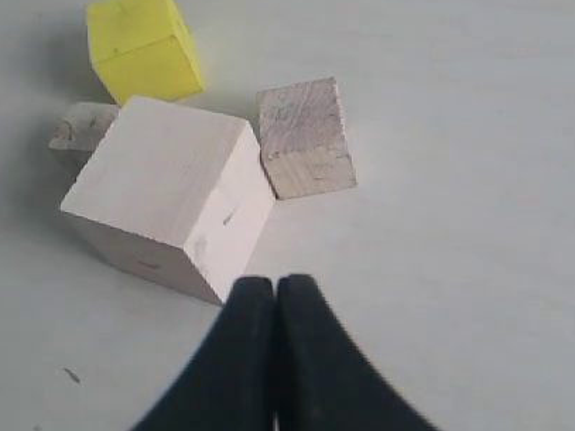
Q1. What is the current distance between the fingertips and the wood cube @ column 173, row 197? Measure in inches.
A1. 9.7 inches

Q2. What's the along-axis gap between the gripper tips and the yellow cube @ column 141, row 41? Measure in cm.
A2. 35.2 centimeters

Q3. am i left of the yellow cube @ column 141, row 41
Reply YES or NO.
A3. NO

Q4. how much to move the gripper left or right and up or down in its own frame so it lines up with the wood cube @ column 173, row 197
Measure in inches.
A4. left by 1.8 inches / down by 3.3 inches

